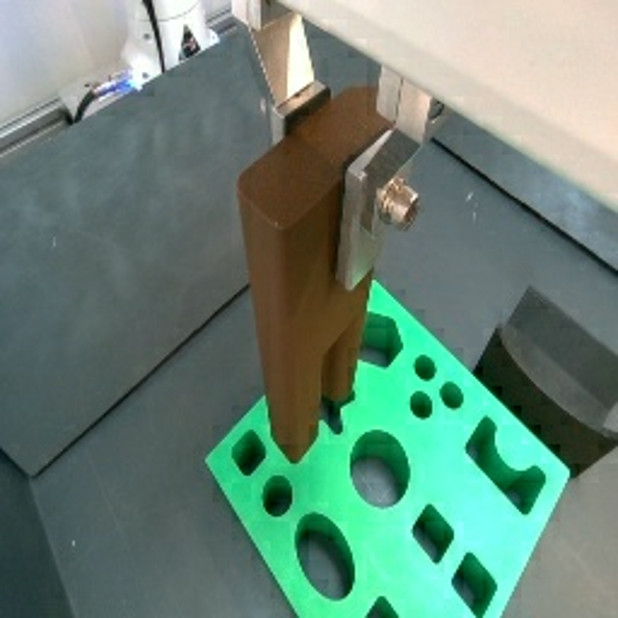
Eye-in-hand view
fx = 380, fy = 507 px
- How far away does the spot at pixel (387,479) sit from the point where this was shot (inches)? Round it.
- Approximately 15 inches.
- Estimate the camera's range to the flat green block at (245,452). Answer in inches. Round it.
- Approximately 14 inches.
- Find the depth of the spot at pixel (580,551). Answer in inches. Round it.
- Approximately 13 inches.
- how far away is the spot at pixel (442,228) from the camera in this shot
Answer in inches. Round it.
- Approximately 21 inches.
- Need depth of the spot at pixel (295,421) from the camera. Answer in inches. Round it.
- Approximately 8 inches.
